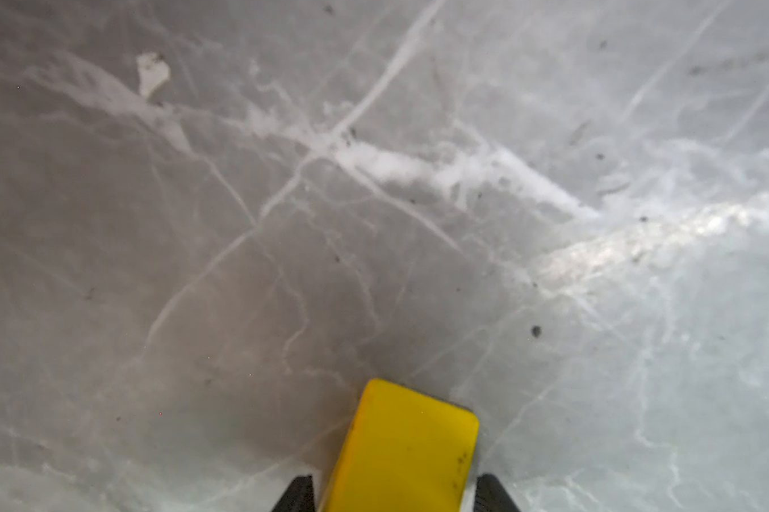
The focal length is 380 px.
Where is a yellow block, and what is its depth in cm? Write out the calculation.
Position in the image: (391, 508)
Edge pixels: (332, 478), (459, 508)
Apparent span = sqrt((459 - 332)**2 + (508 - 478)**2) = 130 px
True span ~ 2.9 cm
Depth = focal length * true span / apparent span = 380 * 2.9 / 130 = 8.5 cm
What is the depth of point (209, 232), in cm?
8.1
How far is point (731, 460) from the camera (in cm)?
9.1
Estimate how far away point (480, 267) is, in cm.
7.8
